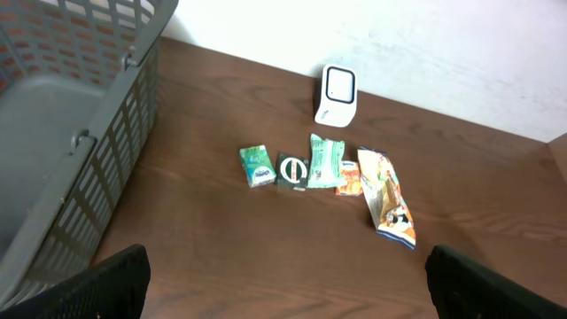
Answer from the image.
(1) For point x=2, y=147 and point x=455, y=194, whose distance to the camera is larger?
Solution: point x=455, y=194
(2) Does point x=532, y=73 or point x=384, y=191 sit farther from the camera?
Solution: point x=532, y=73
(3) Could you check which is nearer to the camera, point x=104, y=16 or point x=315, y=35?
Solution: point x=104, y=16
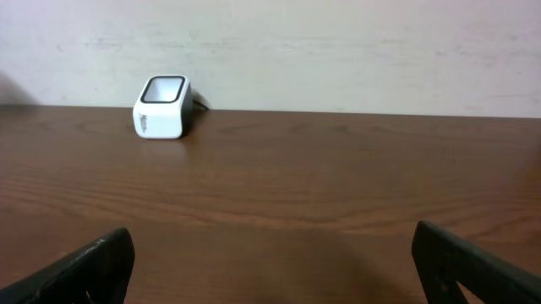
(4) For point x=98, y=155 and point x=151, y=290, whose distance to the camera is larger?
Solution: point x=98, y=155
(5) Does point x=404, y=267 or point x=155, y=202 sit farther from the camera?
Solution: point x=155, y=202
(6) Could you check which is nearer to the camera, point x=324, y=26 or point x=162, y=198?
Solution: point x=162, y=198
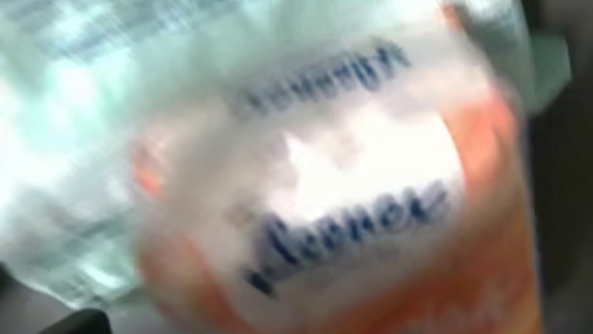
(7) For point x=552, y=38 and point x=351, y=26, whose distance to the camera is larger?
Solution: point x=552, y=38
(8) Does point x=589, y=174 or point x=320, y=36 sit farther from the camera?
Solution: point x=589, y=174
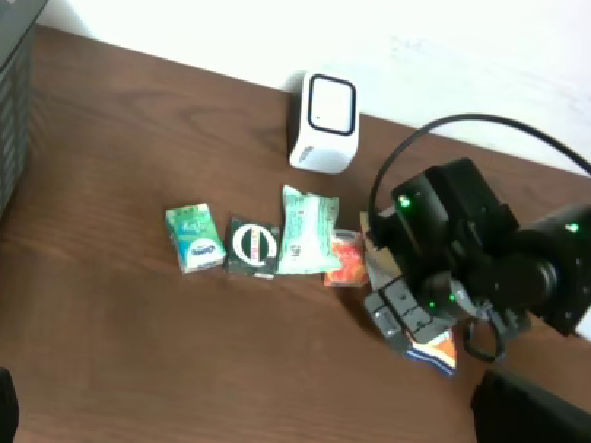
(9) For point x=132, y=414 and point x=225, y=305, whose distance to the camera is larger?
Solution: point x=225, y=305
(10) Does point x=364, y=385 or point x=277, y=91 sit farther from the camera?
Solution: point x=277, y=91
